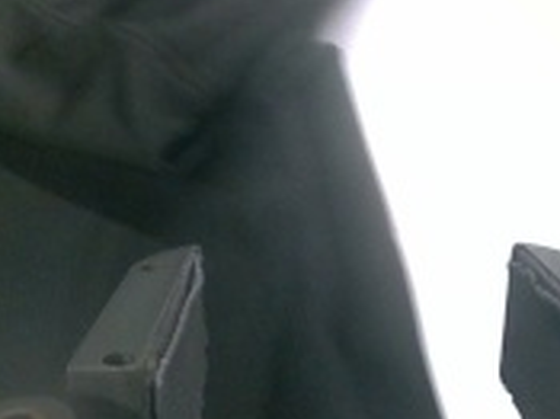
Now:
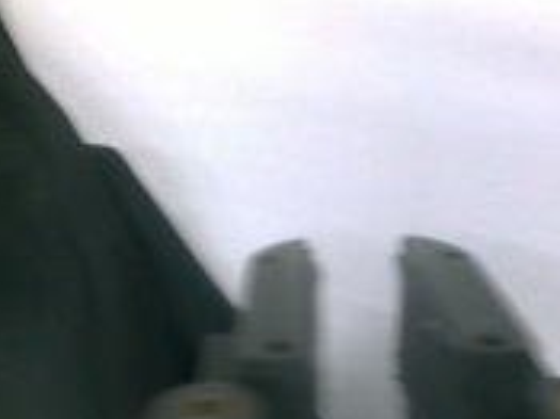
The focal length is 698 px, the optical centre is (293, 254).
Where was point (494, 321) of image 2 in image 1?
on the gripper
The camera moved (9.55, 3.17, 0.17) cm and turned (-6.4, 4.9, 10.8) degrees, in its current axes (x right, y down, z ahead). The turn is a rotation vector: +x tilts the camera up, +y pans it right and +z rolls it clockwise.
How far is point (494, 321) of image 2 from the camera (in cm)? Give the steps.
Same point in image 1: it moves with the camera, so can't triangulate
Depth: about 8.1 cm
